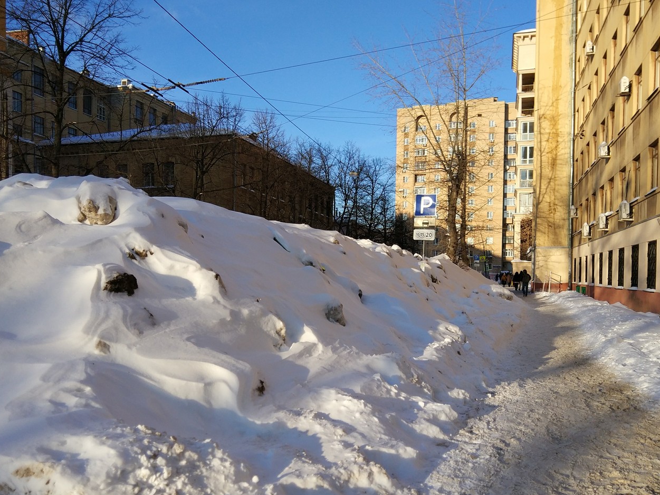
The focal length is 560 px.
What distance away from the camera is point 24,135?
90.1ft

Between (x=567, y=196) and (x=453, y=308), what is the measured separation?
27.2 metres

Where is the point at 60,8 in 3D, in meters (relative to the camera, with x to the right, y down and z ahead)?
(-8.40, -7.43, 17.65)

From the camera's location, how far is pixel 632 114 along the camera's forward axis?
2100 centimetres

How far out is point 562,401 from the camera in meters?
6.23

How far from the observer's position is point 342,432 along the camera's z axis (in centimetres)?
409

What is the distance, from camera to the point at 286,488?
3261 millimetres

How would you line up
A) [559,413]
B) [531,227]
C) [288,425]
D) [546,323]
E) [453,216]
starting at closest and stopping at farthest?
[288,425], [559,413], [546,323], [453,216], [531,227]

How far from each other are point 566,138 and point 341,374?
3639cm

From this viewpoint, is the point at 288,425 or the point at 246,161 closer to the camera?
the point at 288,425

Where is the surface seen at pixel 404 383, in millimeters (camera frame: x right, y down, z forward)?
(746, 1363, 5550)

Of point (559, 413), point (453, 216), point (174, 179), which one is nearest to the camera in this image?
point (559, 413)

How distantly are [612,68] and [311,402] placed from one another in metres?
24.3

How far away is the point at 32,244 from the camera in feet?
16.9

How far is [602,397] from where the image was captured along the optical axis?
21.0 ft

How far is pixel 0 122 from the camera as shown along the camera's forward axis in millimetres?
18133

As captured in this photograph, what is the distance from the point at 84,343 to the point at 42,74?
1705cm

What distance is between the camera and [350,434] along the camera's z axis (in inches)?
162

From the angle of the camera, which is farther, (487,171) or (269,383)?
(487,171)

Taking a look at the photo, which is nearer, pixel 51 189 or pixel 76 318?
pixel 76 318

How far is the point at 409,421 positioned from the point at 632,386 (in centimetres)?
380

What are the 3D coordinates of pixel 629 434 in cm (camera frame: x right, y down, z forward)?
(267, 167, 498)

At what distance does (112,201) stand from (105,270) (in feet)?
6.03
